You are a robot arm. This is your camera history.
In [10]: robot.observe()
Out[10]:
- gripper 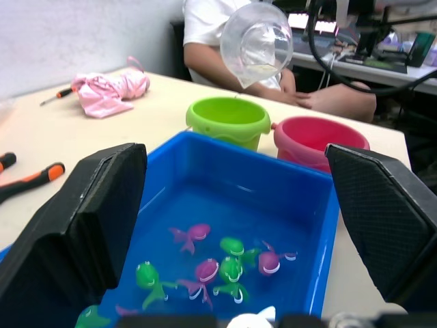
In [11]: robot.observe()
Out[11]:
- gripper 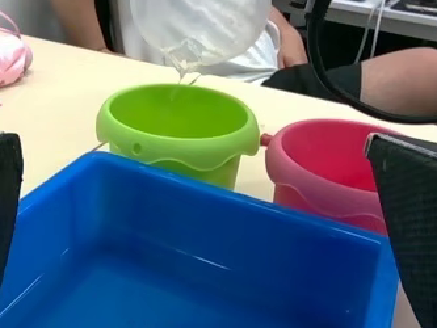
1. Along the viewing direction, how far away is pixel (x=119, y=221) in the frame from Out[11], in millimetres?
Looks like 339mm.
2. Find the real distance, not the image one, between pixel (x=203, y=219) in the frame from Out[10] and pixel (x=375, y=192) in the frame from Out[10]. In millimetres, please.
roughly 246mm
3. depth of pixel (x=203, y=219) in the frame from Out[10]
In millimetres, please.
Approximately 304mm.
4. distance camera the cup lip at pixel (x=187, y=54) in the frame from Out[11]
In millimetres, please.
Depth: 412mm.
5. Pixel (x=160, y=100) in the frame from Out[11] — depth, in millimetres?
Depth: 420mm.
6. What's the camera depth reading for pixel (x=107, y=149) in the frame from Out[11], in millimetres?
About 474mm from the camera.
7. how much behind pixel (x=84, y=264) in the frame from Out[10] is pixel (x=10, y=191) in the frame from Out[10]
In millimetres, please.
264mm behind.
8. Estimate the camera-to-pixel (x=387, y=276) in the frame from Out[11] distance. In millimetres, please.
Close to 257mm.
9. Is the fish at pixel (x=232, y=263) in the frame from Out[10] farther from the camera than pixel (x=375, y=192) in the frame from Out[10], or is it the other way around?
The fish at pixel (x=232, y=263) in the frame from Out[10] is further away.
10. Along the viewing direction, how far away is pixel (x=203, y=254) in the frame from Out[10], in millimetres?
It's 260mm away.
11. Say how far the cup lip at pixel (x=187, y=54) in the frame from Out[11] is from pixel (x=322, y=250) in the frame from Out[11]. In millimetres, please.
roughly 199mm
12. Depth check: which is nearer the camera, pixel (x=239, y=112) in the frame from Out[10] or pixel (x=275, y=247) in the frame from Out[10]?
It looks like pixel (x=275, y=247) in the frame from Out[10] is nearer.
